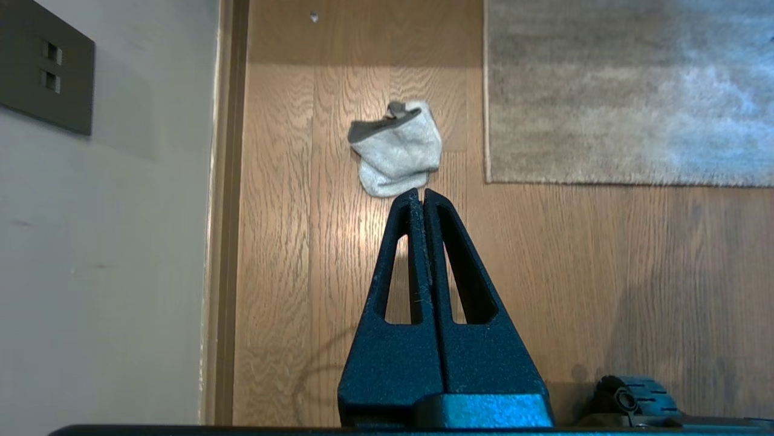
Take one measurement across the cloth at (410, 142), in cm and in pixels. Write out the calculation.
Real span ≈ 12.8 cm
Edge pixels: (360, 160), (439, 132)
Span in pixels = sqrt((439 - 360)^2 + (160 - 132)^2) = 84 px
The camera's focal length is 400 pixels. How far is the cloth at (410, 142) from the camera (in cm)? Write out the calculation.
Distance = focal length * real span / span in pixels = 400 * 12.8 / 84 = 61.0 cm
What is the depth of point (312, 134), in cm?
64.8
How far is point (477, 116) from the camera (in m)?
0.64
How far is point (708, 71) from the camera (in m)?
0.64
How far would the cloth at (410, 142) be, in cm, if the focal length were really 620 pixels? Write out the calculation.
Distance = focal length * real span / span in pixels = 620 * 12.8 / 84 = 94.5 cm
